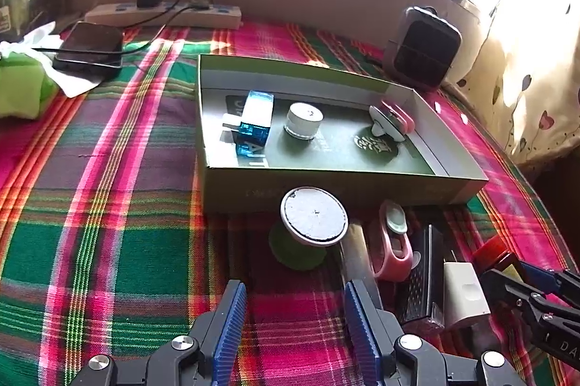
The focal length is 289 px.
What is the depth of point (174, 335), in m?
0.113
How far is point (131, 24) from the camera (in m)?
0.313
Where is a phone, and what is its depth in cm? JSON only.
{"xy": [91, 44], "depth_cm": 21.5}
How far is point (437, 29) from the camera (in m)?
0.346
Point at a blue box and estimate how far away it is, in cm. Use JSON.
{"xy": [255, 125], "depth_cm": 19.4}
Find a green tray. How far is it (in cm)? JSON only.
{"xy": [341, 189], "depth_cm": 16.7}
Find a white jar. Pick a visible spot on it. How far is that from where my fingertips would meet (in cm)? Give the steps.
Where the fingertips would meet: pixel (292, 288), depth ≈ 13.1 cm
White jar: pixel (303, 120), depth ≈ 21.0 cm
Forward = object depth - fingertip depth = 21.0 - 13.1 = 7.9 cm
Right of the fingertips ≈ 0.9 cm
Down from the fingertips ≈ -10.5 cm
Distance = √(forward² + right² + down²) = √(7.9² + 0.9² + (-10.5)²) = 13.2 cm
